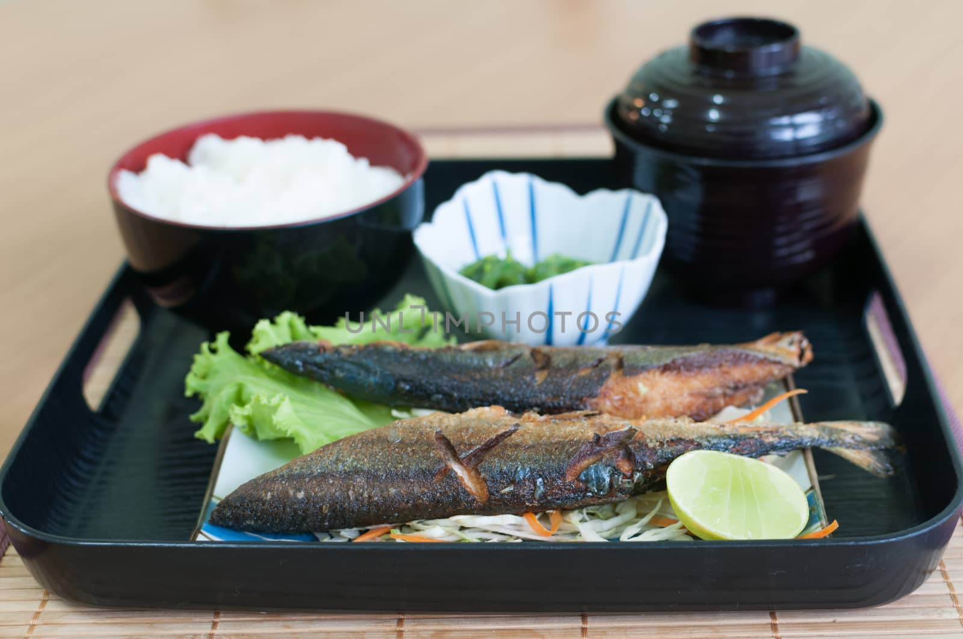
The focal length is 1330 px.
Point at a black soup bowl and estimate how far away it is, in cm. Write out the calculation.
Location: (287, 249)
Edges: (128, 261), (423, 203)
Size in pixels = sqrt((423 - 128)^2 + (261 - 203)^2) = 301 px
Actual size ≈ 11.5 cm
Depth = focal length * actual size / size in pixels = 1330 * 11.5 / 301 = 50.8 cm
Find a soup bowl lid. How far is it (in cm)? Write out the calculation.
Location: (744, 94)
Edges: (617, 96), (866, 96)
Size in pixels = 866 - 617 = 249 px
Actual size ≈ 9.6 cm
Depth = focal length * actual size / size in pixels = 1330 * 9.6 / 249 = 51.3 cm
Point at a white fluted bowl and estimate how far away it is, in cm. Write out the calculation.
Location: (535, 238)
Edges: (418, 250), (657, 260)
Size in pixels = sqrt((657 - 418)^2 + (260 - 250)^2) = 239 px
Actual size ≈ 9.6 cm
Depth = focal length * actual size / size in pixels = 1330 * 9.6 / 239 = 53.4 cm
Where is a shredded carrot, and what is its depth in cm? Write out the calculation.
Location: (768, 405)
Edges: (729, 422), (803, 388)
Size in pixels = sqrt((803 - 729)^2 + (422 - 388)^2) = 81 px
Actual size ≈ 2.9 cm
Depth = focal length * actual size / size in pixels = 1330 * 2.9 / 81 = 47.6 cm
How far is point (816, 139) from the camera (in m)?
0.507
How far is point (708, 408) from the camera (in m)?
0.466
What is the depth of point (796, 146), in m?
0.505
